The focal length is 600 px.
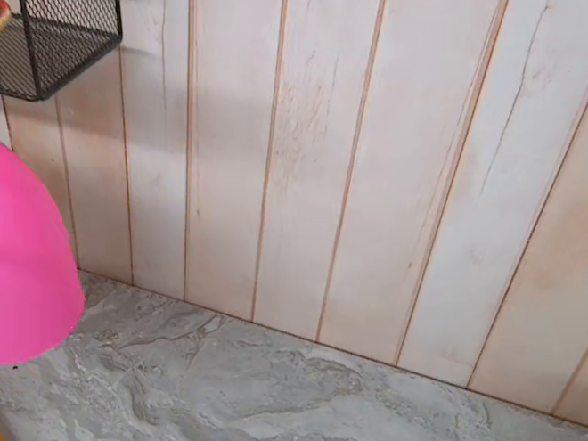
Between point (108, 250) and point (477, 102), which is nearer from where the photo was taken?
point (477, 102)

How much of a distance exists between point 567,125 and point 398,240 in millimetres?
141

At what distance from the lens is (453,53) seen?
46.1cm

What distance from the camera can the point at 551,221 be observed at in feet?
1.637

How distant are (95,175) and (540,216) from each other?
0.397m

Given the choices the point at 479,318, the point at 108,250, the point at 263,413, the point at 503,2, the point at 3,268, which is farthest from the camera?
the point at 108,250

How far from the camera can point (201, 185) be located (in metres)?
0.568

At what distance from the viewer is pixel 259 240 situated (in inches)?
22.79

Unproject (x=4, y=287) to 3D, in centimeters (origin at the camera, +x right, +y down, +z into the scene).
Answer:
(-14.7, 3.1, 28.0)

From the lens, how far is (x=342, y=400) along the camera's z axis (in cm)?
53.1

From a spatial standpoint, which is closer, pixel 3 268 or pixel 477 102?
pixel 3 268

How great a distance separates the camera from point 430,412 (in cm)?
53.4

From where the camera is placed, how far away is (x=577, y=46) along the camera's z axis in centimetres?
44.2

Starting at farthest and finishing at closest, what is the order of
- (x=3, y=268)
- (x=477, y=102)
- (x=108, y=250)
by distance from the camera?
(x=108, y=250) → (x=477, y=102) → (x=3, y=268)

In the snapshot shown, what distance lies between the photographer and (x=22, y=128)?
1.952 ft

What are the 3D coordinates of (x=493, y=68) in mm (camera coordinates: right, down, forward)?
(128, -92, 461)

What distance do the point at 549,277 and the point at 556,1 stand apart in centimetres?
19.2

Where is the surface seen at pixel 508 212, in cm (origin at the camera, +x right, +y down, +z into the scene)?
(15.6, -0.1, 50.3)

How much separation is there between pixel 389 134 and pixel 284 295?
18.3 cm

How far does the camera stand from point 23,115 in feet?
1.922

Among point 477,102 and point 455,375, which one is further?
point 455,375

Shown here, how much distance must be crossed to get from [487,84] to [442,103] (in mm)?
30

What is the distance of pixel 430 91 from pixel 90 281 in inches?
14.69
